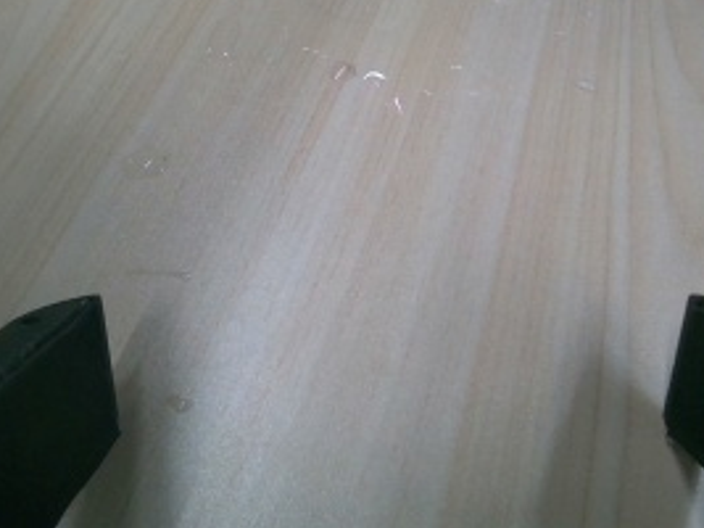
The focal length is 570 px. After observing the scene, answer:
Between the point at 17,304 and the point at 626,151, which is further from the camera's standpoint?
the point at 626,151

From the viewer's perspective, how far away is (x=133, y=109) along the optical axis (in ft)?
0.415

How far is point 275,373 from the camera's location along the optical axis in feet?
0.326

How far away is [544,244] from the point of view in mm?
114

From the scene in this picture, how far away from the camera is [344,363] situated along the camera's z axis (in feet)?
0.331

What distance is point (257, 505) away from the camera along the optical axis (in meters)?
0.089

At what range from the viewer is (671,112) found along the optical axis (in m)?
0.132

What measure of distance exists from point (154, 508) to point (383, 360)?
0.045 metres

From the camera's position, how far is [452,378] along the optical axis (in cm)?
10.0

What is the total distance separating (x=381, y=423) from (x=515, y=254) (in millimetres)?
43

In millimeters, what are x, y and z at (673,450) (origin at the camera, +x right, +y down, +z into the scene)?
(54, 31, 96)

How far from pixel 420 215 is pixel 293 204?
0.084ft

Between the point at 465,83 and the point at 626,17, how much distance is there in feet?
0.160

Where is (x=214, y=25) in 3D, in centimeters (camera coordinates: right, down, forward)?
(-3.4, -5.8, 14.0)

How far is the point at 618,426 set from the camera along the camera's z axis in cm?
9.7

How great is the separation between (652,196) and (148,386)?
106mm

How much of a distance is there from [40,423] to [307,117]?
8.5 cm

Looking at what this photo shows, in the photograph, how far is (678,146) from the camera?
12.7 centimetres

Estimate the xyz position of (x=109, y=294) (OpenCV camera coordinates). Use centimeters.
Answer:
(-4.5, 0.6, 10.5)

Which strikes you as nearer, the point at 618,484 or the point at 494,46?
the point at 618,484
